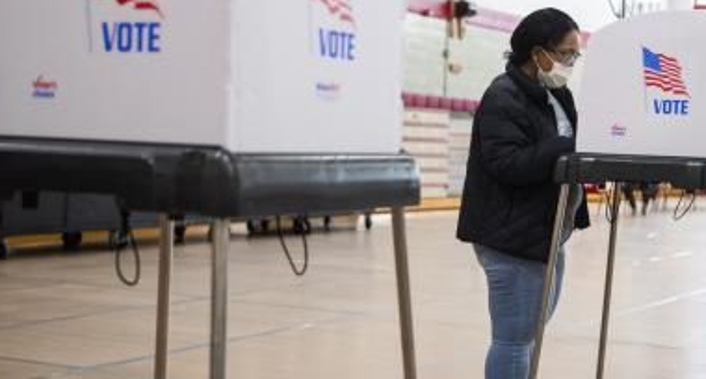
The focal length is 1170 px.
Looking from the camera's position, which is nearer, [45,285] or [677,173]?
[677,173]

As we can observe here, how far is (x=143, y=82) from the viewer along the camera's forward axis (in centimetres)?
211

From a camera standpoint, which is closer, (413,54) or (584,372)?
(584,372)

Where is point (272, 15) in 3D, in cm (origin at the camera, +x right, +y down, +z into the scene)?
(-14, -31, 208)

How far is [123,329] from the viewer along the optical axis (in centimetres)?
640

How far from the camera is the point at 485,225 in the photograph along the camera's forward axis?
11.9 ft

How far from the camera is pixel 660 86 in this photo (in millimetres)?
3455

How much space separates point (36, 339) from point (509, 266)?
3.25 meters

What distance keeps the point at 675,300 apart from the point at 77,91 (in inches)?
267

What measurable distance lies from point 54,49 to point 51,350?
378 centimetres

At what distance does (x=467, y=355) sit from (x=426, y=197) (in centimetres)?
1261

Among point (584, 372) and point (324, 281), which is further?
point (324, 281)

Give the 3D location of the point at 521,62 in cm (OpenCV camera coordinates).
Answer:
(54, -41, 373)

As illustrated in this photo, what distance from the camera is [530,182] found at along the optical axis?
11.7ft

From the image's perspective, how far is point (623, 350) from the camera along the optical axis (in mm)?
6124

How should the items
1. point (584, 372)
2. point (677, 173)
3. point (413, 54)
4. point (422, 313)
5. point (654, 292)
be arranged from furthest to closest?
point (413, 54), point (654, 292), point (422, 313), point (584, 372), point (677, 173)

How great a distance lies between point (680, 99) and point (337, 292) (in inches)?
198

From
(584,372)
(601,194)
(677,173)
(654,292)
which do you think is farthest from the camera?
(601,194)

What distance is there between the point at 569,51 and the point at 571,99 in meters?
0.21

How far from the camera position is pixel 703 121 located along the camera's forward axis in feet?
11.0

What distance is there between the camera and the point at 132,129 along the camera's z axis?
2.13 metres

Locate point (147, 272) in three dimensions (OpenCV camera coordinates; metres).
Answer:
(-1.58, 0.64, 9.12)

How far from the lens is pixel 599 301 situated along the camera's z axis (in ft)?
26.6
